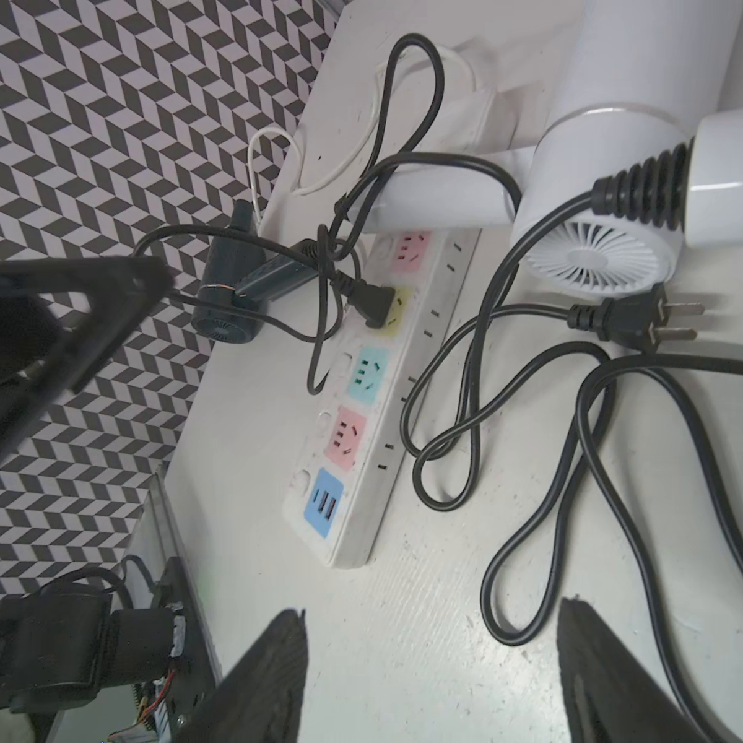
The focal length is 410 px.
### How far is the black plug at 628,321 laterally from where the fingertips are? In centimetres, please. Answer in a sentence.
To line the gripper up with the black plug at 628,321, it needs to move 9.0 centimetres to the right.

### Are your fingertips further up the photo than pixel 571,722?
Yes.

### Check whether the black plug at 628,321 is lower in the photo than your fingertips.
No.

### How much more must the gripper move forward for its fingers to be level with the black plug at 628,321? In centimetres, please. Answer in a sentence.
Along the tool axis, the black plug at 628,321 sits beyond the tool tip by 10.2 centimetres.

